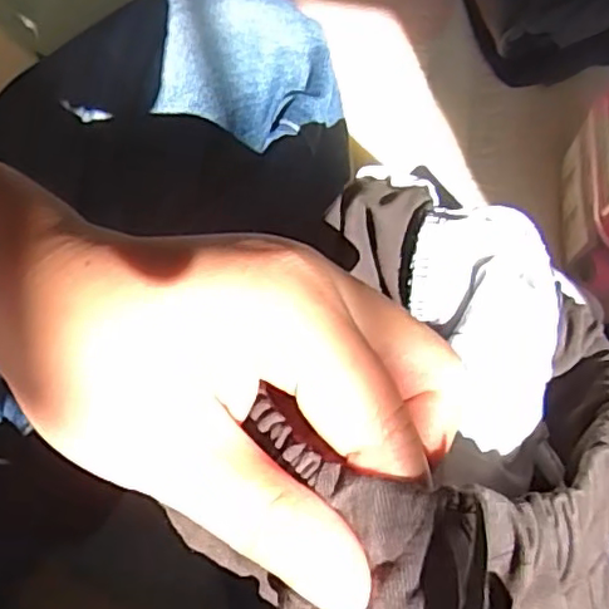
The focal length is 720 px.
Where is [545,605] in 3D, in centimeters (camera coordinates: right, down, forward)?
(6.0, 7.4, 18.7)

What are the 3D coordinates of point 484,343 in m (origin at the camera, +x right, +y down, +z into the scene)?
(0.055, 0.012, 0.224)

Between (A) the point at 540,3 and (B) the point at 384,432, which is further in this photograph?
(A) the point at 540,3

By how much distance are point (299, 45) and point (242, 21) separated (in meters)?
0.03

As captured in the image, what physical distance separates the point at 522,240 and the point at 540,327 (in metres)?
0.03

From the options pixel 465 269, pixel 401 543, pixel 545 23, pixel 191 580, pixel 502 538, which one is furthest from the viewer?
pixel 545 23

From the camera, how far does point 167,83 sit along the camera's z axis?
332 millimetres

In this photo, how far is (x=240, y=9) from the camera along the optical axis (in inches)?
13.68

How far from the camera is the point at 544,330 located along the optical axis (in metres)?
0.23

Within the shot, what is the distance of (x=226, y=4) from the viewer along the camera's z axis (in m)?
0.35

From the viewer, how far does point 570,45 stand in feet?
1.93

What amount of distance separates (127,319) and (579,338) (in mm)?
158

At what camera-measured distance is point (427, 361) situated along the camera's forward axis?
16.6 cm

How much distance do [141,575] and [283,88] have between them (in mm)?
286

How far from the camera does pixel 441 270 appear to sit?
0.23m

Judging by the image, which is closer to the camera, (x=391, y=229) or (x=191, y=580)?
(x=391, y=229)

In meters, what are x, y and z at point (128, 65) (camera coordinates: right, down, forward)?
(-0.086, -0.116, 0.342)

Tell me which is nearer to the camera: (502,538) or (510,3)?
(502,538)

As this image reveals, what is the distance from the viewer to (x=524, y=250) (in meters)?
0.22

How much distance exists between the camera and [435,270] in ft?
0.75

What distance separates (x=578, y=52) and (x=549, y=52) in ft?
0.09

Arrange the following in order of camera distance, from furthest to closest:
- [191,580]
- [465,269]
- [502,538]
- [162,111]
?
1. [191,580]
2. [162,111]
3. [465,269]
4. [502,538]

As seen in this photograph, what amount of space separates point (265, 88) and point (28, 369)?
222mm
